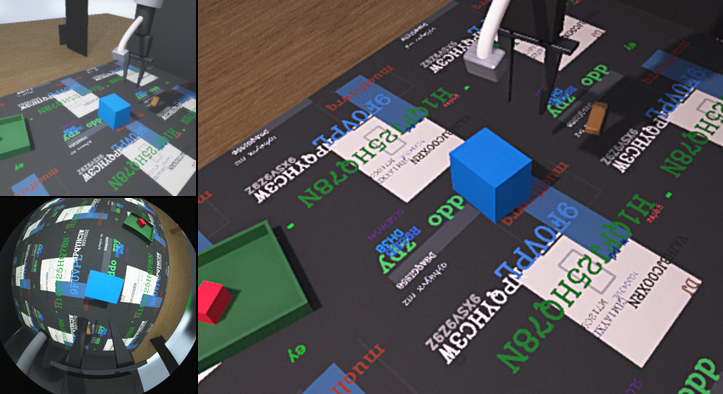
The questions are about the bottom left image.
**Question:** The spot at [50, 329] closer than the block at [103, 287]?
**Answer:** no

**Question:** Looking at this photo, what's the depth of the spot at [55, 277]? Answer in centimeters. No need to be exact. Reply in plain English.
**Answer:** The camera sees the spot at [55, 277] at a depth of 21 centimeters.

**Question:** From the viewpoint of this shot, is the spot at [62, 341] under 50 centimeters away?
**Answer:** yes

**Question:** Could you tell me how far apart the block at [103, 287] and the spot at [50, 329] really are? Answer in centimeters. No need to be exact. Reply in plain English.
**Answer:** The straight-line distance between the block at [103, 287] and the spot at [50, 329] is 38 centimeters.

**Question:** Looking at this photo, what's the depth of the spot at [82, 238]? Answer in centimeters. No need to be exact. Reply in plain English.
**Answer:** From the viewpoint of this photo, the spot at [82, 238] is 17 centimeters away.

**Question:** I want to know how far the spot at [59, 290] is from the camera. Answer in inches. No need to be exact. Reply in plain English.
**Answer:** The distance between the lens and the spot at [59, 290] is 9 inches.

